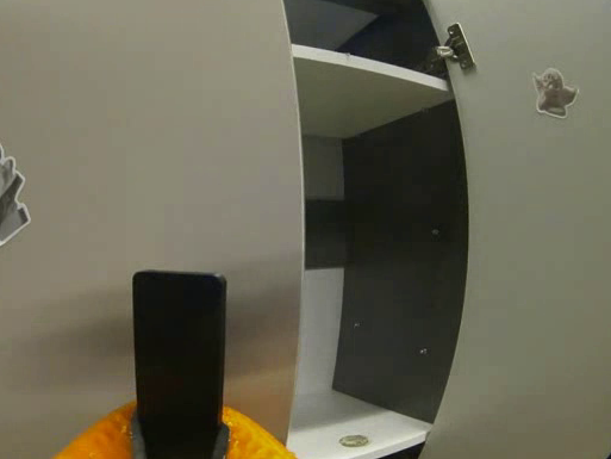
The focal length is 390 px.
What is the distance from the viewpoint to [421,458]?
1.221ft

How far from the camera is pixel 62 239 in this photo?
0.171m

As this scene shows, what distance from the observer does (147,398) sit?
10.9 centimetres

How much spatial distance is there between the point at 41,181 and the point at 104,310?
0.292 feet

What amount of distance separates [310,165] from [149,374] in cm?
50.7

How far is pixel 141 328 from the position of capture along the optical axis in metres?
0.111

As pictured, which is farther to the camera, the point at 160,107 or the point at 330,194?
the point at 330,194

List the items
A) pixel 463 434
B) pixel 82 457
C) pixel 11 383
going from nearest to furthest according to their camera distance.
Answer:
1. pixel 82 457
2. pixel 11 383
3. pixel 463 434

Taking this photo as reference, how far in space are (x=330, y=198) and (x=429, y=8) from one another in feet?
1.159

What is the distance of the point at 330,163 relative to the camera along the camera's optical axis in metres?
0.599

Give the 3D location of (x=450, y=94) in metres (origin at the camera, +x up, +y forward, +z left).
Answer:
(0.156, 0.365, -0.165)

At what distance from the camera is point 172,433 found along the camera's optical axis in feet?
0.344

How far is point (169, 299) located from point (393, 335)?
1.376 ft

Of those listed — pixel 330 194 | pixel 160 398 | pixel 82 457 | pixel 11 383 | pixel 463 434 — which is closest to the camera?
pixel 82 457

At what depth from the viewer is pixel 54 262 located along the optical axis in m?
0.170

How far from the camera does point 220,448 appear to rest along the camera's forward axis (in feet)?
0.323

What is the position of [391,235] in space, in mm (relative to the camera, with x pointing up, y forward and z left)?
(-8, 493, -114)

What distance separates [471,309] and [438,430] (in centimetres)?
15.9

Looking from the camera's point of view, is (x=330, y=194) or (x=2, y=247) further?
(x=330, y=194)

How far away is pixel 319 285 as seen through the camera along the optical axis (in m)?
0.597

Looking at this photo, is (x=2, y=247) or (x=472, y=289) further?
(x=472, y=289)

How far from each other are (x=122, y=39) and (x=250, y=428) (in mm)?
233

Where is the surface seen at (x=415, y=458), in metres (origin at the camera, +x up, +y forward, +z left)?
(-0.306, 0.381, -0.163)
